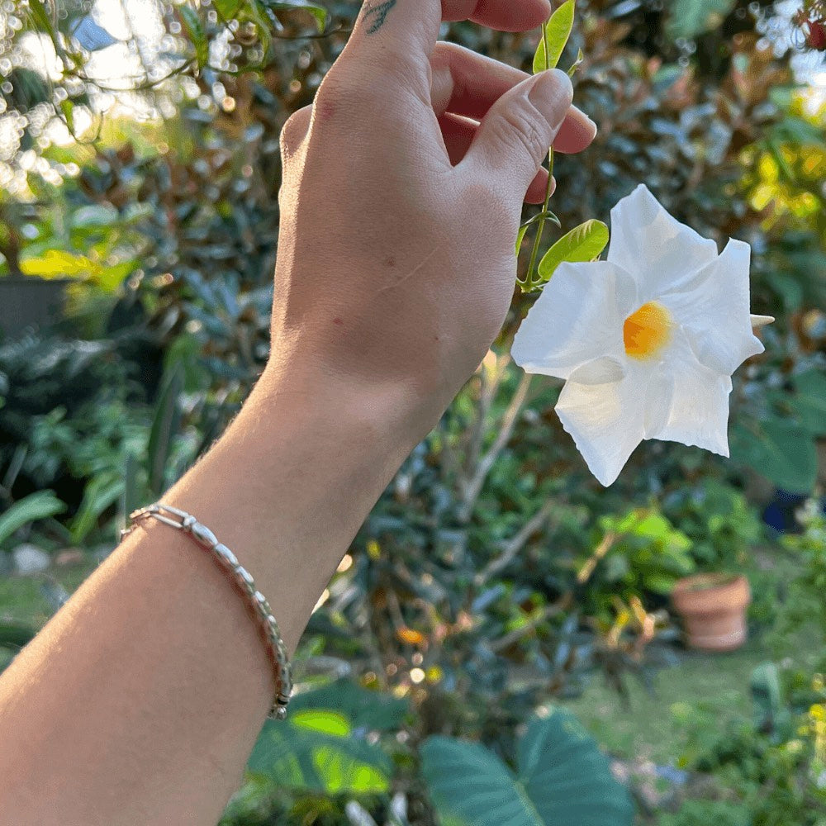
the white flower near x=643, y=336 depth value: 36 centimetres
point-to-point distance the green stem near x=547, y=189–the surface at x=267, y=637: 15 centimetres
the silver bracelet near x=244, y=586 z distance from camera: 36 centimetres
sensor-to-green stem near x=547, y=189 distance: 38 centimetres
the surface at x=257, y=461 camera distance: 37 centimetres
